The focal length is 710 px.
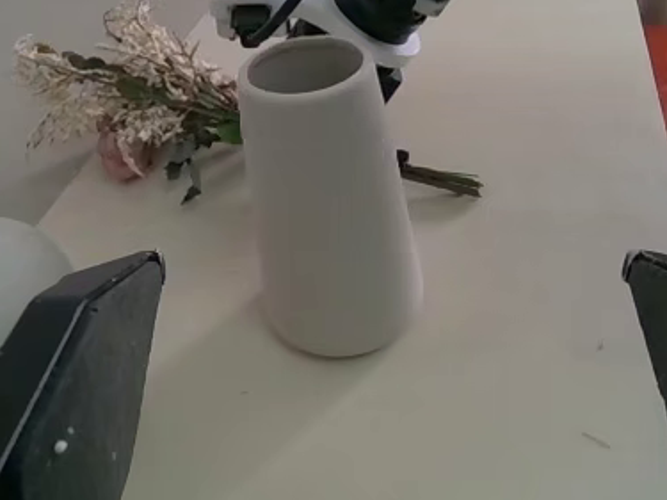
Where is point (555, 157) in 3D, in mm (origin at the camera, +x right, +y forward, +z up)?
(138, 433, 58)

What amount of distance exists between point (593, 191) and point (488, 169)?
63mm

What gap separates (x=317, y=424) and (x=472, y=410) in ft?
0.23

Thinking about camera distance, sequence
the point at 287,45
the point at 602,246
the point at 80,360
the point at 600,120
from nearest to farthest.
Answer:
the point at 80,360, the point at 287,45, the point at 602,246, the point at 600,120

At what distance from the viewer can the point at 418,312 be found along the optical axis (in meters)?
0.35

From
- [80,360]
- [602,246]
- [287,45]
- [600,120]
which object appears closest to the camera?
[80,360]

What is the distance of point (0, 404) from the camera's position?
63mm

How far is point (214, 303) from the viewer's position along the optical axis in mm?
377

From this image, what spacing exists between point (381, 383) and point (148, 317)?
0.24 meters

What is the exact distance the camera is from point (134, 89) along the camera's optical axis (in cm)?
44.2

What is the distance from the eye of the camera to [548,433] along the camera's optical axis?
296mm

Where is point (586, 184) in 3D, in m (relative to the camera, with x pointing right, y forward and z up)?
(0.149, 0.410, 0.039)

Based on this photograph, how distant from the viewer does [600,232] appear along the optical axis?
1.247 feet

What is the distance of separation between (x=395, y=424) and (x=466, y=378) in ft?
0.13

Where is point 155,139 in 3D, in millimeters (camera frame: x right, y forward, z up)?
(-111, 434, 69)

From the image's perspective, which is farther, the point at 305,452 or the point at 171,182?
the point at 171,182

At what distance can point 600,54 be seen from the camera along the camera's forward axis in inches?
20.43

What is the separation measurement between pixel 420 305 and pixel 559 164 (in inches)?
5.69

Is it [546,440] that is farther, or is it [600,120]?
[600,120]

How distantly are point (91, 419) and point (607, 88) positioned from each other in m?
0.48

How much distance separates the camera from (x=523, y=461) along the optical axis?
0.29 metres

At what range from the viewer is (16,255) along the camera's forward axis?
0.25m
